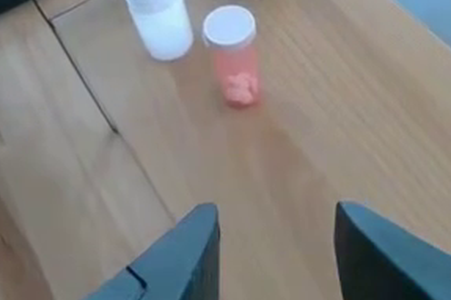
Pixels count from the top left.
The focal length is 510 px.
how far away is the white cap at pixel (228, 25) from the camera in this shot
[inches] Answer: 10.2 in
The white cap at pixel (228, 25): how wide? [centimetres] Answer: 2.6 cm
